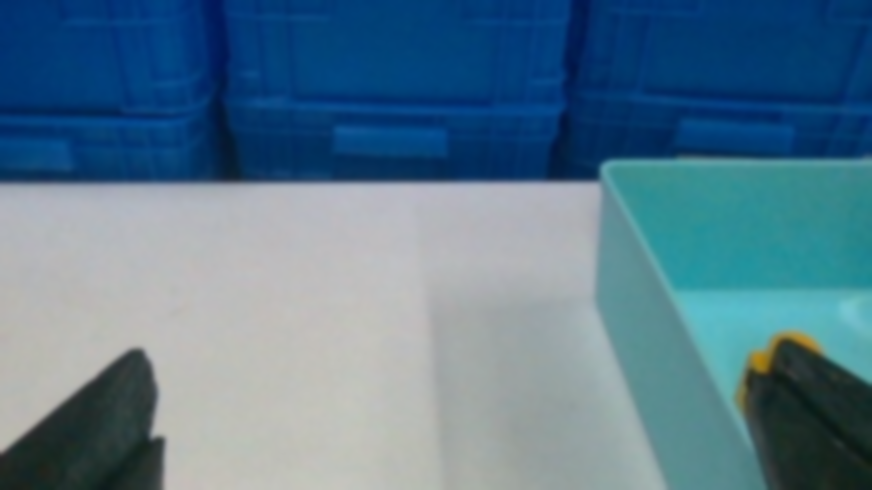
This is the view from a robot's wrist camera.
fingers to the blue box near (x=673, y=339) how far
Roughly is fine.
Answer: 27 cm
